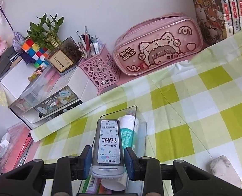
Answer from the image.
How far is the box at column 139, row 119 from me, looking through this camera, in millimeters?
243 mm

How far is point column 185, row 43 from me, looking through this camera, in millimeters?
331 mm

How far is point column 156, row 182 from me, looking through this camera, in millimeters?
63 mm

